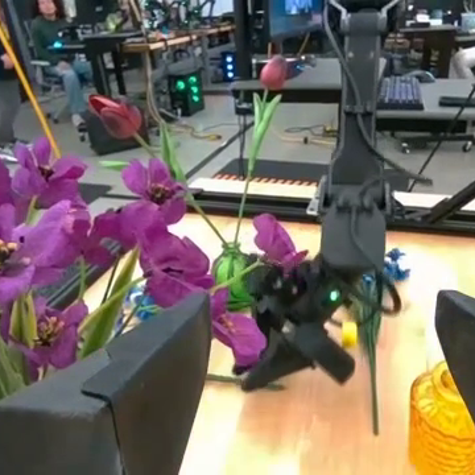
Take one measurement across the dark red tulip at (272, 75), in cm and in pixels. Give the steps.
True size ≈ 4.3 cm
Edges: (271, 88), (275, 56)
Size in the image = √((275 - 271)² + (88 - 56)²) = 32 px
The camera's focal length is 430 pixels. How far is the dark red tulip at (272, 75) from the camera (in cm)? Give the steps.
Distance from the camera = focal length × true size / size in the image = 430 × 4.3 / 32 = 57.8 cm
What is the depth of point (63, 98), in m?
4.152
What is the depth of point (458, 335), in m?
0.094
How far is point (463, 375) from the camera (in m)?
0.092
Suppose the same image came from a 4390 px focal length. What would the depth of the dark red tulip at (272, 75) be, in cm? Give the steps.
Distance from the camera = focal length × true size / size in the image = 4390 × 4.3 / 32 = 589.9 cm
